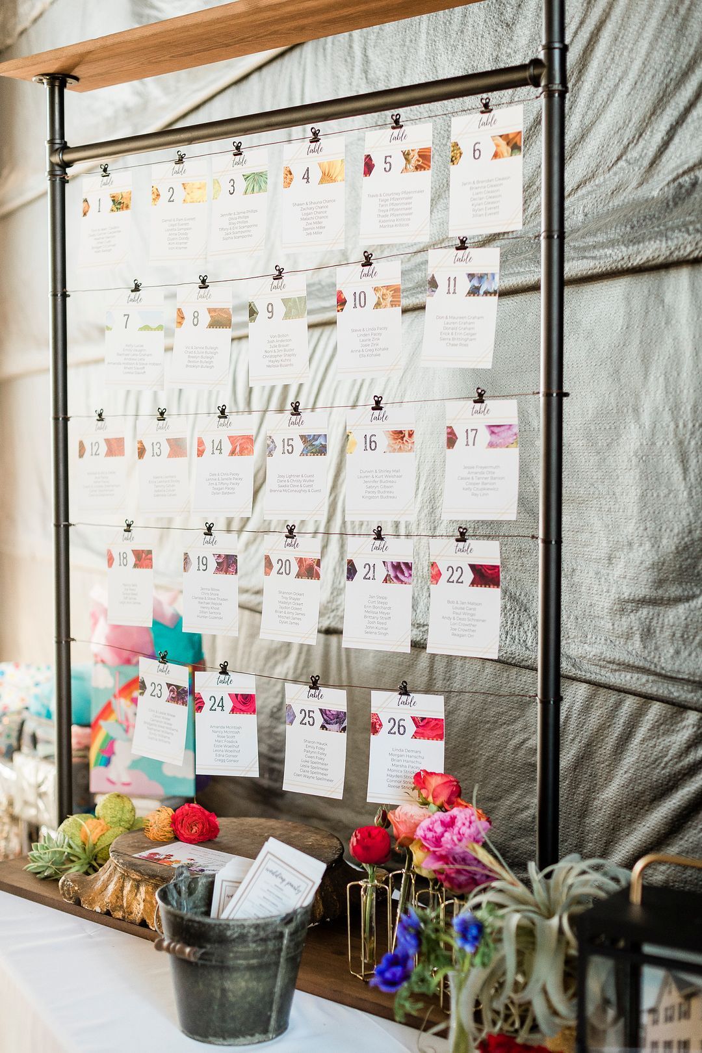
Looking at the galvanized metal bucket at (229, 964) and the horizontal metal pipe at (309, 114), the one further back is the horizontal metal pipe.
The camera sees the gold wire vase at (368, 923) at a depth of 1.86 meters.
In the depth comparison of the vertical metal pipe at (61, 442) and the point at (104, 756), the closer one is the vertical metal pipe at (61, 442).
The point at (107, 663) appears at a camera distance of 2.63 meters.
